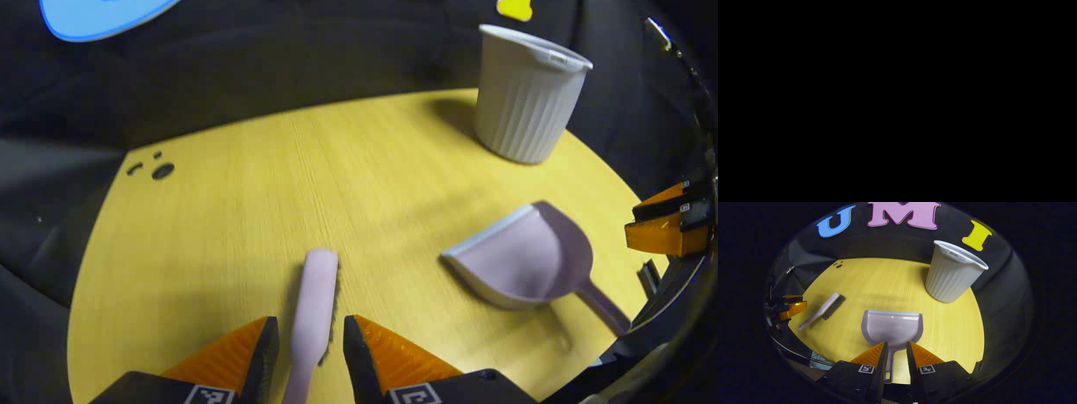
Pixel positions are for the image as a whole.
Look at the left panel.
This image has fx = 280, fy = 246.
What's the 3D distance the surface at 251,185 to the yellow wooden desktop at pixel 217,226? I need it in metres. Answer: about 0.102 m
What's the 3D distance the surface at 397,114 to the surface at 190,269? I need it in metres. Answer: about 0.538 m
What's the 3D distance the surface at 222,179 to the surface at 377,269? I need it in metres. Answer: about 0.325 m
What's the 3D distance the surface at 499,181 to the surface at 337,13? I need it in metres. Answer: about 0.455 m
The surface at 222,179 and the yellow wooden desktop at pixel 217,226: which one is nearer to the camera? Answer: the yellow wooden desktop at pixel 217,226
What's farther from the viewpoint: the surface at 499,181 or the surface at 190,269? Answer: the surface at 499,181
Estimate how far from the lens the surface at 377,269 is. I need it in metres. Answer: about 0.341 m
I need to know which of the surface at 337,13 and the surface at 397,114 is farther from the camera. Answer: the surface at 397,114
